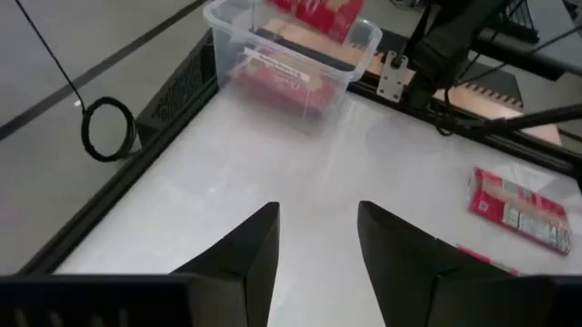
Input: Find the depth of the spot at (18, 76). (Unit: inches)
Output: 61.6 in
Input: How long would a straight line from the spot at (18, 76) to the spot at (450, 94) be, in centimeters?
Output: 206.4 cm
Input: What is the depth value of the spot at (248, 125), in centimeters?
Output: 51.2 cm
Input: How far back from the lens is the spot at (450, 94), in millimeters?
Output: 677 mm
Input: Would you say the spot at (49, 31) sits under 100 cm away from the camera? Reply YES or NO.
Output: NO
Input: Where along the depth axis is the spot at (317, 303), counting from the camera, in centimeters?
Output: 35.8 cm
